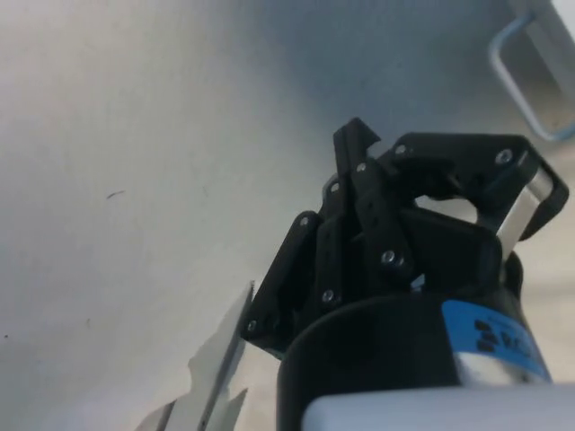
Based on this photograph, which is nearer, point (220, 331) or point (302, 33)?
point (302, 33)

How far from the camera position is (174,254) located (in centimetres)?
51.4

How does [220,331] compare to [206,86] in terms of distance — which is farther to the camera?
[220,331]

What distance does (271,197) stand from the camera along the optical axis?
513mm

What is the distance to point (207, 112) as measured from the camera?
48.4 centimetres

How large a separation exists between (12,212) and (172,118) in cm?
16.2

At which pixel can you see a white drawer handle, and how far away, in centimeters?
[509,79], 51.1 centimeters

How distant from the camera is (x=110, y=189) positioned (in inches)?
19.27

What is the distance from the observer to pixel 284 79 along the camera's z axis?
48.6cm

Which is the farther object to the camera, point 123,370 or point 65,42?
point 123,370

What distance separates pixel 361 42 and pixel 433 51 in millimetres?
68

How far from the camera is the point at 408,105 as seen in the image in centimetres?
50.9

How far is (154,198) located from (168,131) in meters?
0.062

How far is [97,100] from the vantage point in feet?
1.536

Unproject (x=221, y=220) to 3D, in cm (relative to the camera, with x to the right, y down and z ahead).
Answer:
(-6.4, -0.4, 51.2)

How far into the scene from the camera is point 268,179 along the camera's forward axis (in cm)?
50.8

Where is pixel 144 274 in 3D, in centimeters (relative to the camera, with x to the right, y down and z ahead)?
(-13.6, 4.6, 51.5)

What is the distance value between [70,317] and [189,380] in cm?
13.0
